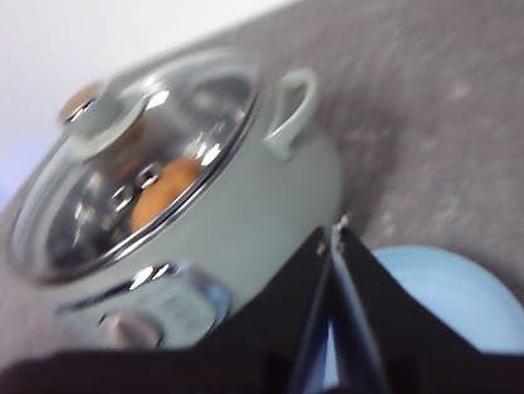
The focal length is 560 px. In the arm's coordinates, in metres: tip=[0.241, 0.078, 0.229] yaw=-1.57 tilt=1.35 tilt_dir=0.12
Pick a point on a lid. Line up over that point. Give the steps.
Lid: pixel (147, 140)
Spot straight below the gripper: below the picture
Offset right in the picture ≈ -0.239 m
Offset up in the picture ≈ 0.315 m
Picture right, in the arm's axes = (cos(yaw), sin(yaw)) = (cos(-1.57), sin(-1.57)) = (0.001, -1.000)
Picture up, in the arm's axes = (-sin(yaw), cos(yaw)) = (1.000, 0.001)
Move = offset right × picture right + offset up × picture up = -0.239 × (0.001, -1.000) + 0.315 × (1.000, 0.001) = (0.315, 0.239) m
Goal = tip + move = (0.241, 0.078) + (0.315, 0.239) = (0.556, 0.317) m
Length of the move = √(0.315² + 0.239²) = 0.395 m
Already lined up (within 0.02 m)? 0.395 ≥ 0.02, so no
